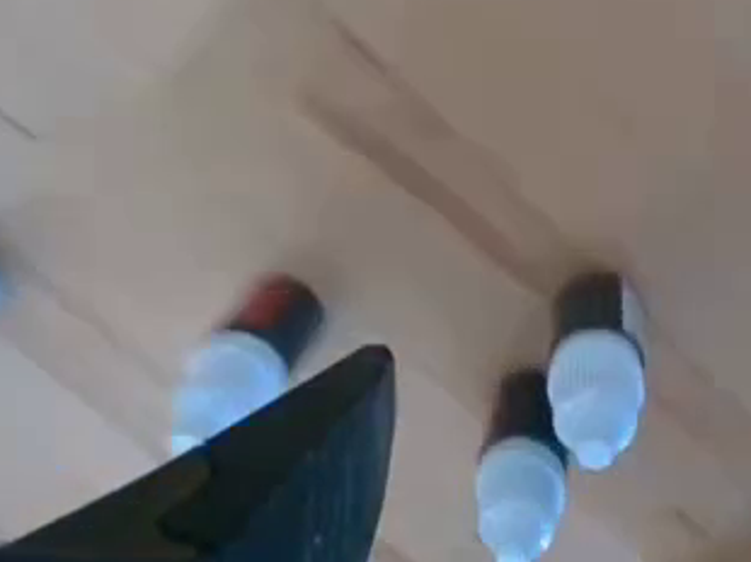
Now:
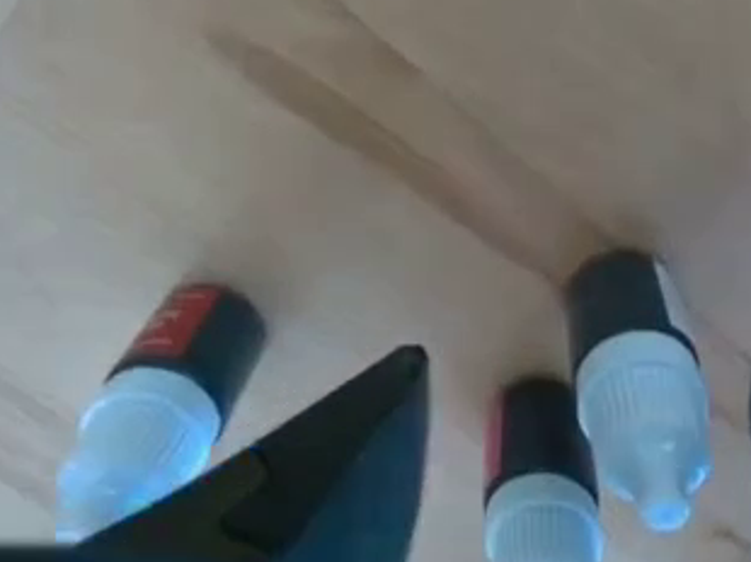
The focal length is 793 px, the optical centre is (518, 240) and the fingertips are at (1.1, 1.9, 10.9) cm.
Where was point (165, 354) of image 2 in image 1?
[249, 322]
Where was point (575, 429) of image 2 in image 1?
[547, 405]
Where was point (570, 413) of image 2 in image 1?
[544, 391]
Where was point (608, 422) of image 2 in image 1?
[567, 400]
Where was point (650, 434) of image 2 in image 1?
[600, 411]
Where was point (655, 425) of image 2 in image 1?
[603, 404]
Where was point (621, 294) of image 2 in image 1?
[588, 303]
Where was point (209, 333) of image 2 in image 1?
[281, 310]
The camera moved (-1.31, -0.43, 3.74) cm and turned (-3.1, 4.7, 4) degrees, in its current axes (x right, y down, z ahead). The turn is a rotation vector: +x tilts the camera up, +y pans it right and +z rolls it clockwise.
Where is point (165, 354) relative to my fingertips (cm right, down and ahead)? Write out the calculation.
Same point in image 1: (249, 322)
Lens distortion: small
Corrected for the turn = (249, 322) rotated by (3.1, -4.7, -4) degrees = (181, 302)
Parallax in y = 302 - 354 = -52 px
Pixels from centre = 302 - 240 = 62 px
Depth = (focal length × move down - pixels from centre × move ahead) / parallax = (793 × (-0.43) - 62 × 3.74) / (-52) = (-340.99 - 231.88) / (-52) = -572.87 / (-52) = 11.0 cm
Right of the camera = (x - centre x) × depth / focal length = (165 - 518) × 11.0 / 793 = -4.9 cm
Down from the camera = (y - centre y) × depth / focal length = (354 - 240) × 11.0 / 793 = 1.6 cm
From the fingertips = (right, down, depth) - fingertips = (-4.9, 1.6, 11.0) - (1.1, 1.9, 10.9) = (-6.0, -0.3, 0.1) cm
Would the fingertips close on that exact spot? no
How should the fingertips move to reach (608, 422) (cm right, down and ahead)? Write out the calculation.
Same point in image 1: (567, 400)
Lens distortion: small
Corrected for the turn = (567, 400) rotated by (3.1, -4.7, -4) degrees = (511, 354)
Parallax in x = 511 - 608 = -97 px
Pixels from centre = 511 - 518 = -7 px
Depth = (focal length × move right - pixels from centre × move ahead) / parallax = (793 × (-1.31) - (-7) × 3.74) / (-97) = (-1038.83 - (-26.18)) / (-97) = -1012.65 / (-97) = 10.4 cm
Right of the camera = (x - centre x) × depth / focal length = (608 - 518) × 10.4 / 793 = 1.2 cm
Down from the camera = (y - centre y) × depth / focal length = (422 - 240) × 10.4 / 793 = 2.4 cm
From the fingertips = (right, down, depth) - fingertips = (1.2, 2.4, 10.4) - (1.1, 1.9, 10.9) = (0.1, 0.5, -0.5) cm
Would the fingertips close on that exact spot? yes
